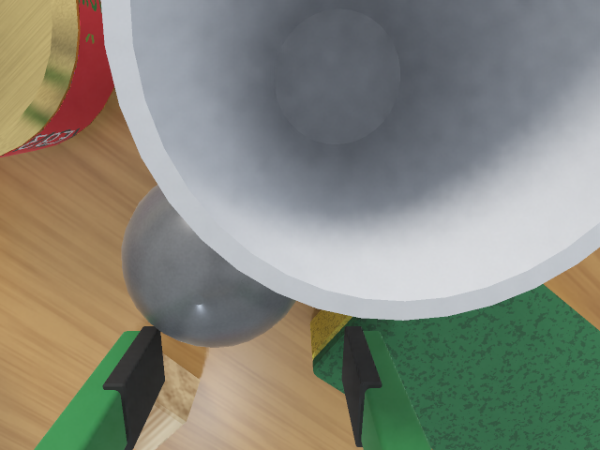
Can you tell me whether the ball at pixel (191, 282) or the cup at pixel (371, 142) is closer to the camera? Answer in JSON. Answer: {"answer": "ball"}
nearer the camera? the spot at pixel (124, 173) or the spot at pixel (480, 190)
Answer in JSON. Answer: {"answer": "spot at pixel (480, 190)"}
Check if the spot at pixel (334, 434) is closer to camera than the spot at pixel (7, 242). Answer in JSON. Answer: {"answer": false}
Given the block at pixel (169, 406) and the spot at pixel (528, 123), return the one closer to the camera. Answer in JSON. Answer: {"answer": "spot at pixel (528, 123)"}
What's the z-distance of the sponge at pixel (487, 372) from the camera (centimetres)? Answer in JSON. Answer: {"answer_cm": 13.2}
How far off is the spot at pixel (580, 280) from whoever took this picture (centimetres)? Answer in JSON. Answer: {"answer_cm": 15.6}
